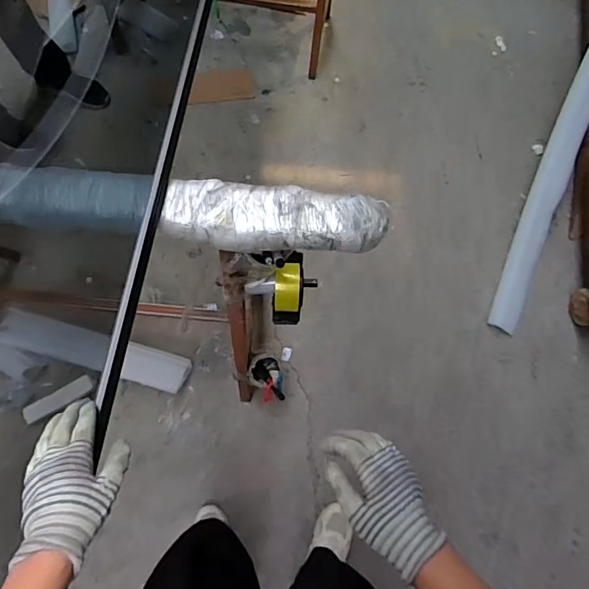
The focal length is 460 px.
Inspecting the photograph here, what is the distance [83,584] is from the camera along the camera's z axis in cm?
128.2

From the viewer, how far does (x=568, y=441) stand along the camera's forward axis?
1.409 meters

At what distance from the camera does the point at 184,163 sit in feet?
5.451

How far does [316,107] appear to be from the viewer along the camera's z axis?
1.686 meters

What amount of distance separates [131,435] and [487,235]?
1279mm

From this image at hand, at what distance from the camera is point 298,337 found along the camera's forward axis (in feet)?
4.755

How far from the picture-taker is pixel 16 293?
1.371 metres

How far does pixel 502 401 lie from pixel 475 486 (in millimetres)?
256

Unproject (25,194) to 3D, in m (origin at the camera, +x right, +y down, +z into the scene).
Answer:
(-0.384, -0.147, 0.652)

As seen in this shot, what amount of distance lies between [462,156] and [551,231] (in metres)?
0.401

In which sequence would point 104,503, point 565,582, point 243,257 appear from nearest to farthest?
point 104,503 → point 243,257 → point 565,582

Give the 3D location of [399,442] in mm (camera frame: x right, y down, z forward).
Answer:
(319, 435, 1432)

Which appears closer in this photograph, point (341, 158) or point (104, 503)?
point (104, 503)

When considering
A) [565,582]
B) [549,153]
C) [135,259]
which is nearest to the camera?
[135,259]

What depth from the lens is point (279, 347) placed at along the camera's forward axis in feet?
4.797

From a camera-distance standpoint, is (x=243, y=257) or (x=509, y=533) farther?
(x=509, y=533)

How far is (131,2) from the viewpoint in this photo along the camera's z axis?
67.34 inches

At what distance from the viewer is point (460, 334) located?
1441 millimetres

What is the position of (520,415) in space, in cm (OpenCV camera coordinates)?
(68.6, 35.7, 142.1)

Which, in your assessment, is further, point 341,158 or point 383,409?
point 341,158

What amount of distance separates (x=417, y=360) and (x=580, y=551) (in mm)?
645

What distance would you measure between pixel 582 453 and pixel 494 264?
60.7 cm

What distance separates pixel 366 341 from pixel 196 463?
0.619 m
